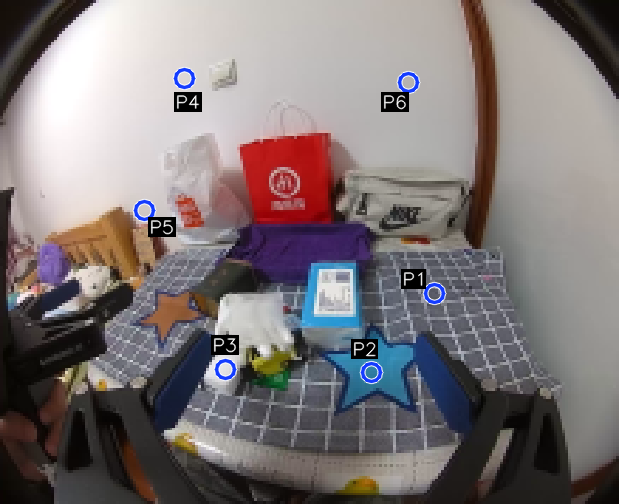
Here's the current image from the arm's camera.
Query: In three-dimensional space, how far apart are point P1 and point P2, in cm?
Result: The distance of point P1 from point P2 is about 21.5cm.
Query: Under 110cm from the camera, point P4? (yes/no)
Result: Yes
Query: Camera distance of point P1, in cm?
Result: Point P1 appears at a camera distance of 42.9cm.
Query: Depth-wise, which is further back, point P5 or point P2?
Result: Of the two, point P5 and point P2, the farther is point P5.
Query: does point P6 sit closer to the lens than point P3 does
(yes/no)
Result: No
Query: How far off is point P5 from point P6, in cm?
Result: The distance separating point P6 and point P5 is roughly 112.2cm.
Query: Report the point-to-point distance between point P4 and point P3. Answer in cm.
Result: distance from point P4 to point P3 is roughly 87.0cm
